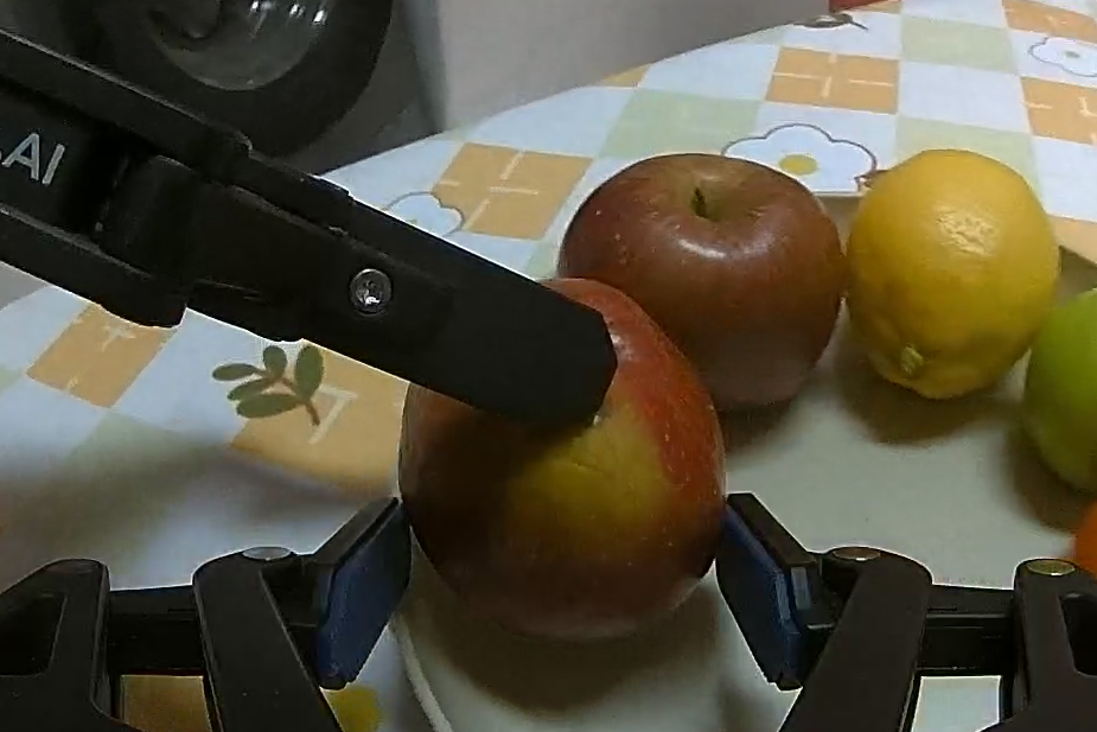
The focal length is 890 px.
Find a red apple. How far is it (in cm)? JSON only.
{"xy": [587, 532], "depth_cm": 11.8}
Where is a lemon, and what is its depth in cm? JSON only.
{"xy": [949, 248], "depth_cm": 18.4}
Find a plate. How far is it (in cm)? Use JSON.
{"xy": [863, 462], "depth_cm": 19.8}
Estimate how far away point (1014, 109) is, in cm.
32.3
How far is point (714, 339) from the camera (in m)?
0.183
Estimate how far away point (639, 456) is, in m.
0.120
